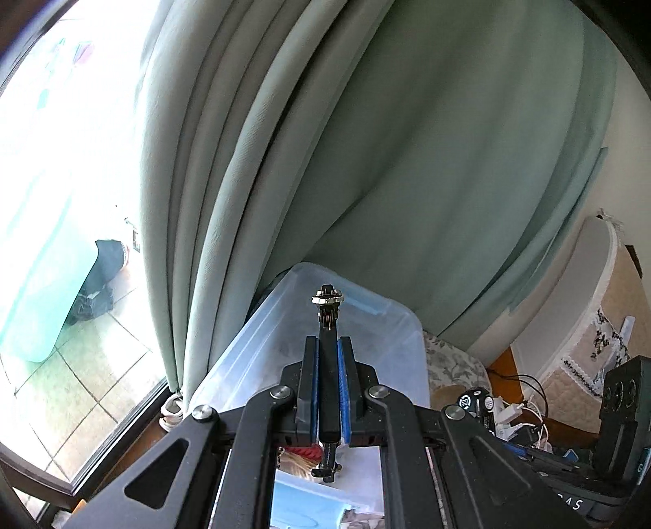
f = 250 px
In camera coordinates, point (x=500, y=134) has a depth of thirty-four centimetres.
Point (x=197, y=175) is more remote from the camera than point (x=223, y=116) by four centimetres.
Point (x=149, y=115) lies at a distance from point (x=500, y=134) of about fifty-seven centimetres.
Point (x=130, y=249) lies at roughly one hundred one centimetres from the camera.
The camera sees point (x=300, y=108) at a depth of twenty centimetres.
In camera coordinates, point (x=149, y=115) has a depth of sixteen centimetres.
